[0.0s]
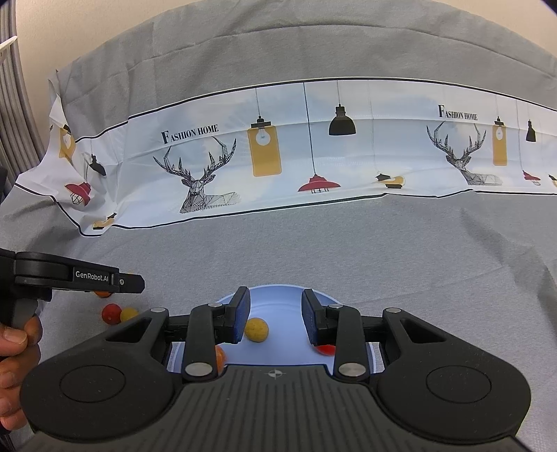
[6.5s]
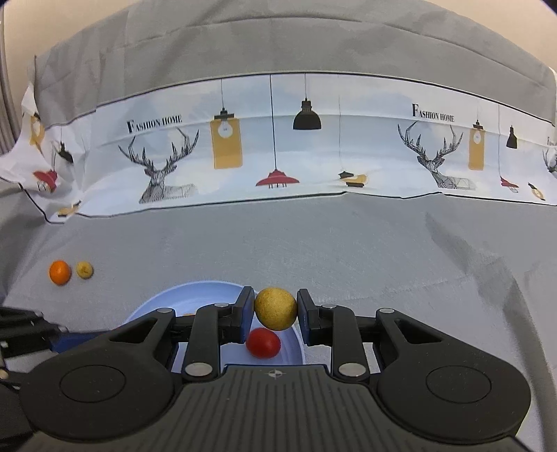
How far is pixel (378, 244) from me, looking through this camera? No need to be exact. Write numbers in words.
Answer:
Thirty-five centimetres.
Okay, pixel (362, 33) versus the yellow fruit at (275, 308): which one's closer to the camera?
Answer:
The yellow fruit at (275, 308).
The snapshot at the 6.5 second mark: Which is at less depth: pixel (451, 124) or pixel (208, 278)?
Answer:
Pixel (208, 278).
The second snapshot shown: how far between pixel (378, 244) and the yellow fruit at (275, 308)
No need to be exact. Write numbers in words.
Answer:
Twenty-seven centimetres.
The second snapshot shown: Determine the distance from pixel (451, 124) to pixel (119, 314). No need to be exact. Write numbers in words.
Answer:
Seventy-five centimetres.
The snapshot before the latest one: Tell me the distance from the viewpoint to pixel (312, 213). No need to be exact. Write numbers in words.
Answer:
Forty-three centimetres.
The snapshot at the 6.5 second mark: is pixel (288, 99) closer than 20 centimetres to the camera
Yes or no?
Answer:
No.
